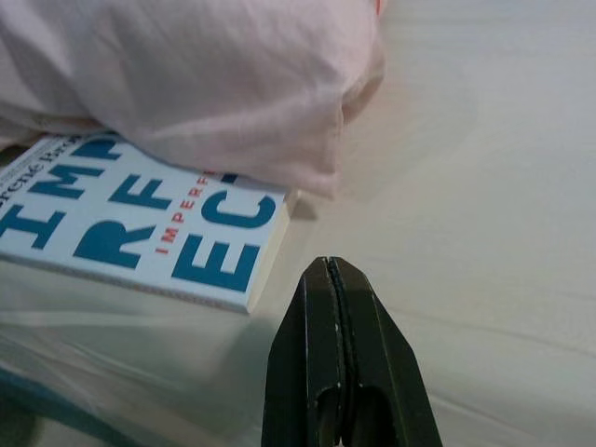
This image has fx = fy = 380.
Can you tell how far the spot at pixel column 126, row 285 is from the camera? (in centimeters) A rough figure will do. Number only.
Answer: 19
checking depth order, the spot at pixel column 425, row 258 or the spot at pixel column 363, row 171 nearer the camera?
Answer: spot at pixel column 425, row 258
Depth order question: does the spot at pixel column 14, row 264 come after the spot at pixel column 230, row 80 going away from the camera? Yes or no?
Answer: yes
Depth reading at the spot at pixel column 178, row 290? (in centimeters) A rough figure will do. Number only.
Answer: 18
